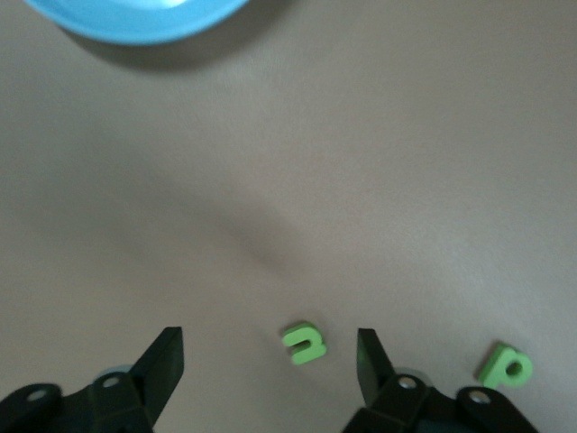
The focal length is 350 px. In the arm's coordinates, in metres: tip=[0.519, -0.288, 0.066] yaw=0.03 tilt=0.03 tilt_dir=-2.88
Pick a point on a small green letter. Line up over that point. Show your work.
Small green letter: at (303, 337)
Going straight down, the gripper lands at: (278, 304)
Gap right in the image ≈ 0.016 m
Gap up in the image ≈ -0.022 m
Image right, in the arm's axes = (cos(yaw), sin(yaw)) = (cos(0.03), sin(0.03)) = (1.000, 0.030)
Image up, in the arm's axes = (-sin(yaw), cos(yaw)) = (-0.030, 1.000)
Move = gap right * image right + gap up * image up = 0.016 * (1.000, 0.030) + (-0.022) * (-0.030, 1.000) = (0.017, -0.022) m
Goal = tip + move = (0.519, -0.288) + (0.017, -0.022) = (0.536, -0.310) m
Length of the move = sqrt(0.017^2 + (-0.022)^2) = 0.028 m
Lined up before moving (within 0.02 m)? 0.028 >= 0.02, so no
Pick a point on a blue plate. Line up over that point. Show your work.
Blue plate: at (117, 22)
Going straight down, the gripper lands at: (278, 304)
Gap right in the image ≈ -0.087 m
Gap up in the image ≈ 0.175 m
Image right, in the arm's axes = (cos(yaw), sin(yaw)) = (cos(0.03), sin(0.03)) = (1.000, 0.030)
Image up, in the arm's axes = (-sin(yaw), cos(yaw)) = (-0.030, 1.000)
Move = gap right * image right + gap up * image up = -0.087 * (1.000, 0.030) + 0.175 * (-0.030, 1.000) = (-0.092, 0.172) m
Goal = tip + move = (0.519, -0.288) + (-0.092, 0.172) = (0.427, -0.116) m
Length of the move = sqrt((-0.092)^2 + 0.172^2) = 0.195 m
Lined up before moving (within 0.02 m)? 0.195 >= 0.02, so no
